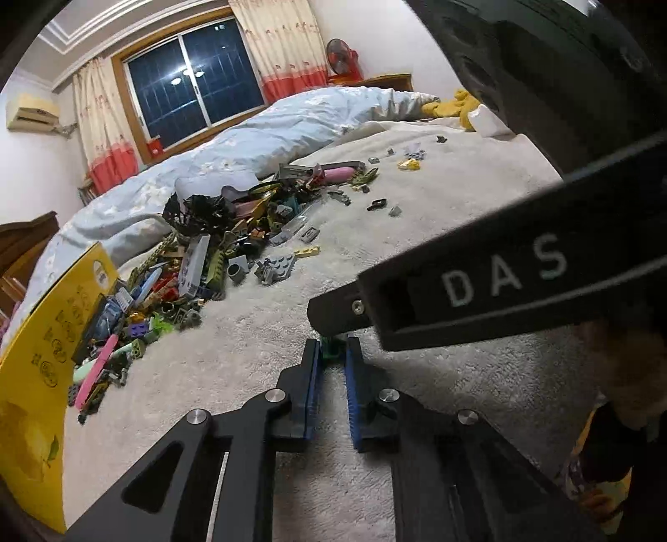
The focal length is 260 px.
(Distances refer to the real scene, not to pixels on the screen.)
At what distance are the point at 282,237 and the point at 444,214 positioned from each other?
0.461ft

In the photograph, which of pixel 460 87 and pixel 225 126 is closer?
pixel 460 87

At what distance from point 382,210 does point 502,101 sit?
0.150 m

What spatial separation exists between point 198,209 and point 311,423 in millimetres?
232

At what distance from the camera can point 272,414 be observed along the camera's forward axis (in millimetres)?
70

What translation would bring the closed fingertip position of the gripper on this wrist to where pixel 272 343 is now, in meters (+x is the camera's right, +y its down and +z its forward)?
(-0.033, -0.001, 0.003)

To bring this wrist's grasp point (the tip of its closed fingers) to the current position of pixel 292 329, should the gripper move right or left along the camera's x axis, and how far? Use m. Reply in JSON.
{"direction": "left", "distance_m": 0.022}

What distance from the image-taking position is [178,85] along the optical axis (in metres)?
1.779

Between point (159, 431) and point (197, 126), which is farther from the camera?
point (197, 126)

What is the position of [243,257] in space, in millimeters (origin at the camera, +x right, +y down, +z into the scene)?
(-78, -20, 211)

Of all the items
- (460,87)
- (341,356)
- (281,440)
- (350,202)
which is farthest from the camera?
(460,87)

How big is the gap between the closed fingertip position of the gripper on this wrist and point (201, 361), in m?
0.081

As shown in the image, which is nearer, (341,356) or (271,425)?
(271,425)

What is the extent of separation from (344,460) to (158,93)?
3.258 m

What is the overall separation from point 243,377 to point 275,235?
0.506 ft

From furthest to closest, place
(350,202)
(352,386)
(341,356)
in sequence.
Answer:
(350,202) → (341,356) → (352,386)

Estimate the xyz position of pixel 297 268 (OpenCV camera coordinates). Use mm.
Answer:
(-26, -9, 184)

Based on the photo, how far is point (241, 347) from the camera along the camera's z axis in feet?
0.449

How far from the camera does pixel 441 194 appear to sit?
0.209 metres

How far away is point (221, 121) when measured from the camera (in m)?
2.183

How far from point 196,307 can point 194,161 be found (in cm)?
59.0

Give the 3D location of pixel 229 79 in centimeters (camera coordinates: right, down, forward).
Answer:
(-115.1, -222.9, 201.0)

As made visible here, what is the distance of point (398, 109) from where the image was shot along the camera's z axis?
0.702 m

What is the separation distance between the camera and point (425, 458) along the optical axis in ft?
0.163

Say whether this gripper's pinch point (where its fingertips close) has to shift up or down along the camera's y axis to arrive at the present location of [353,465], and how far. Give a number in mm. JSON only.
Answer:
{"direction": "down", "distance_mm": 31}

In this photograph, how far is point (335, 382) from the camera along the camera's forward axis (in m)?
0.105

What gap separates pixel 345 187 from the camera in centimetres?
30.3
